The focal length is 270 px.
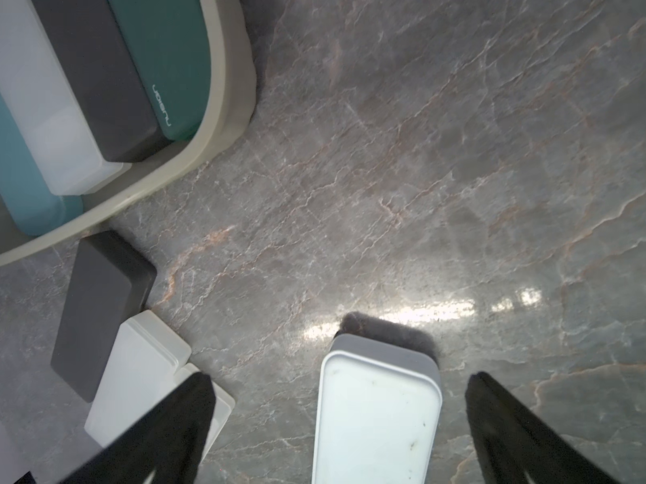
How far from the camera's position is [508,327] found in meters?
0.185

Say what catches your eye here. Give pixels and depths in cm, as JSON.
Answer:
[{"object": "pale blue case", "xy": [375, 419], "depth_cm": 20.1}]

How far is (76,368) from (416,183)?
396 millimetres

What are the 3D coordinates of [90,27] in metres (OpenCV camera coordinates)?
(-0.161, -0.140, 0.194)

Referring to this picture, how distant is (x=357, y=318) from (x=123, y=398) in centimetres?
27.2

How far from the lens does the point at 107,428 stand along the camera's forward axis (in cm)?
32.8

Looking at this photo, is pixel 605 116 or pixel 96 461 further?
pixel 605 116

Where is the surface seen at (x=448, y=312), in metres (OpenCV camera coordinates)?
(0.093, 0.048, 0.196)

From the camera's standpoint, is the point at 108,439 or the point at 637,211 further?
the point at 108,439

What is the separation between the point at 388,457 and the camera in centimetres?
20.6

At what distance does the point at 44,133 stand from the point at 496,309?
37.6 centimetres

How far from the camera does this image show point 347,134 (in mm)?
188

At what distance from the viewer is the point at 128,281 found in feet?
0.840

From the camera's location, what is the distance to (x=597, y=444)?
186mm

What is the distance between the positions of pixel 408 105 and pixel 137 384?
0.348 metres

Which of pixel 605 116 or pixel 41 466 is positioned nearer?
pixel 605 116

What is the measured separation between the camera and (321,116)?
190 mm

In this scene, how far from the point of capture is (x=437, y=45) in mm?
158
